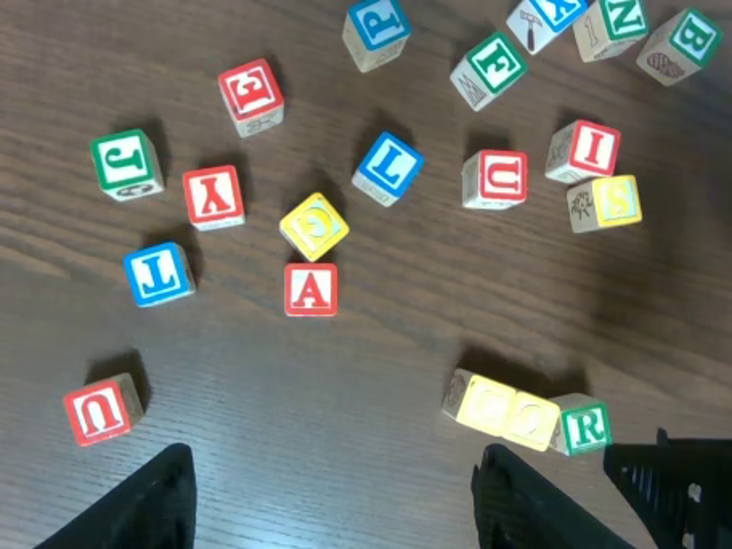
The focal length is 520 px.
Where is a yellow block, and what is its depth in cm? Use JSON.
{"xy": [315, 227], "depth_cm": 30.4}
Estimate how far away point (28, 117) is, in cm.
31.7
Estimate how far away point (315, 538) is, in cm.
33.0
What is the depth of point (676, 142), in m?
0.36
